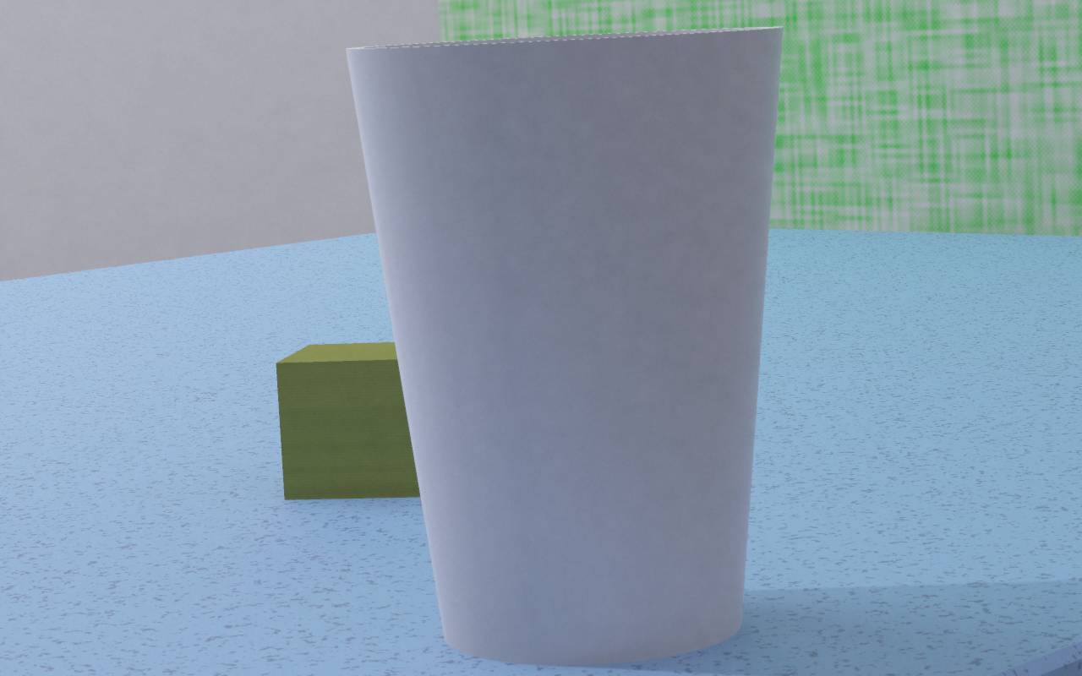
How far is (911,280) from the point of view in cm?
99.1

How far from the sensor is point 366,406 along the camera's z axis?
0.593m

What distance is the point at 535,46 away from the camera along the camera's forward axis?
16.16 inches

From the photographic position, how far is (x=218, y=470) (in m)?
0.644

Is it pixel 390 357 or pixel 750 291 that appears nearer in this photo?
pixel 750 291

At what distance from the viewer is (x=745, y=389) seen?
0.441 metres

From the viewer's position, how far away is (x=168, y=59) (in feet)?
10.179

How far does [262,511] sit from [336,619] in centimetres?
11.3

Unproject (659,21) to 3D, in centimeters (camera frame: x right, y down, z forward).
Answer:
(5.8, -15.5, 128.2)

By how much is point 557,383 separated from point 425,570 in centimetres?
10.2

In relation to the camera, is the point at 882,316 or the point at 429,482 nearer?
the point at 429,482

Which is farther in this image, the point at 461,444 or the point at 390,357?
the point at 390,357

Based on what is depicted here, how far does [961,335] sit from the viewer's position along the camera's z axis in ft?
2.715

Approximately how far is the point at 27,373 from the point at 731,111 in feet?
1.538

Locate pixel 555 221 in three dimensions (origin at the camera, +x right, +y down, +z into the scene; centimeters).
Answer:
(0.2, -1.9, 41.7)

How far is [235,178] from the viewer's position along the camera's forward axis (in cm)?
312.3

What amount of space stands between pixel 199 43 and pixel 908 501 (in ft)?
8.581
